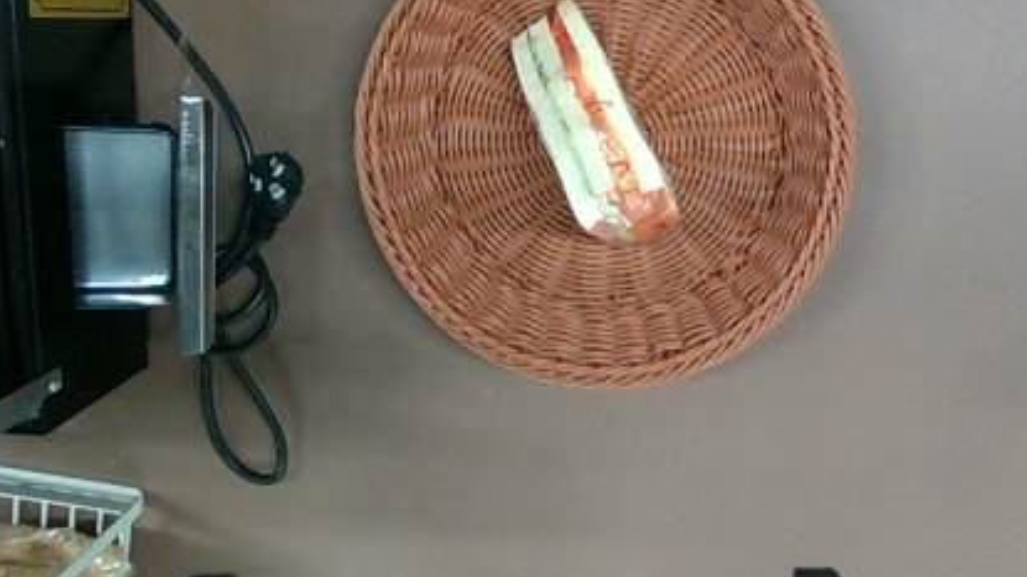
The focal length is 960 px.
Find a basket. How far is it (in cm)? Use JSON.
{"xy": [449, 201], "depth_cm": 60.2}
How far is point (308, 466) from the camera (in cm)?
65.2
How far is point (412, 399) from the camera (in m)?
0.64
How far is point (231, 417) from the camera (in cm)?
64.5
